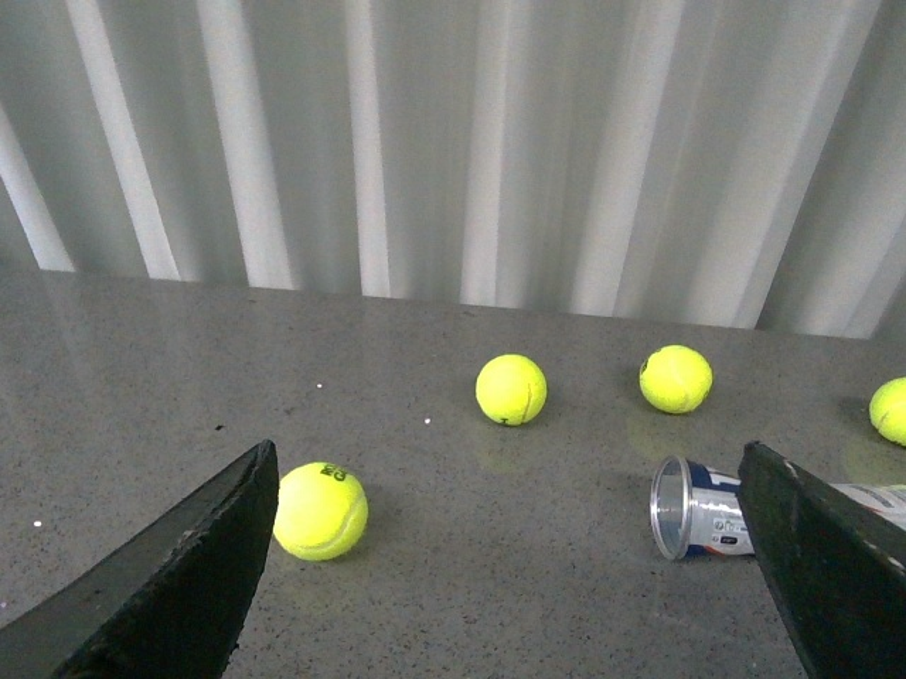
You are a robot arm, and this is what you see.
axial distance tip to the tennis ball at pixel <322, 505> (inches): 7.8
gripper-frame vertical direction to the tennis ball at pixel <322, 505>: down
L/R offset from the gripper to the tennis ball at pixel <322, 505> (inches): left: 3.8
